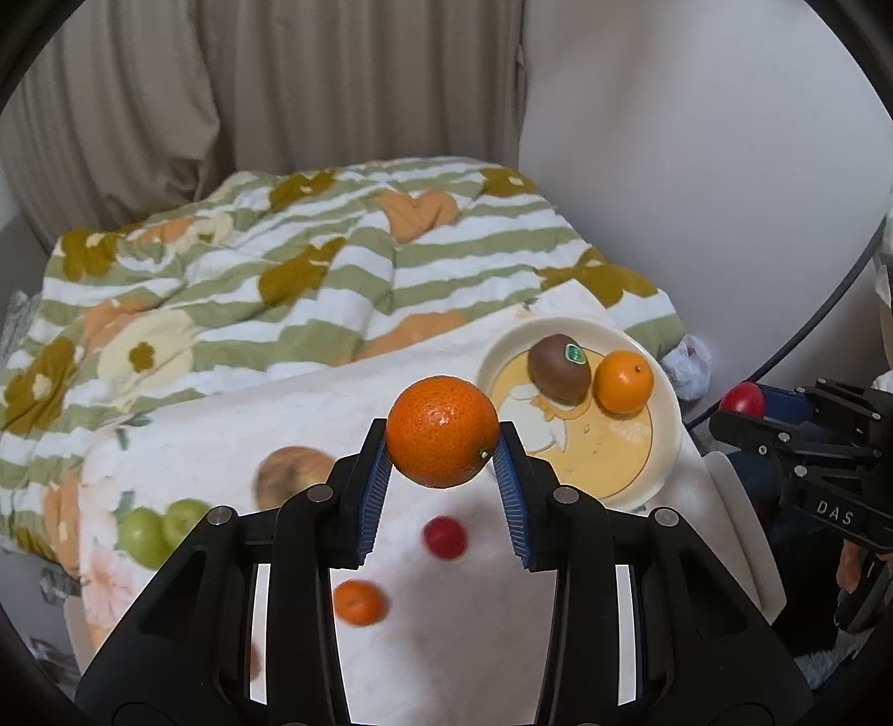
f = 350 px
[INFO] the striped quilt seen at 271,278 distance from lens: 62.9cm
[INFO] the tangerine seen at 441,432 width, estimated: 3.5cm
[INFO] the tangerine seen at 441,432 camera depth: 9.7cm
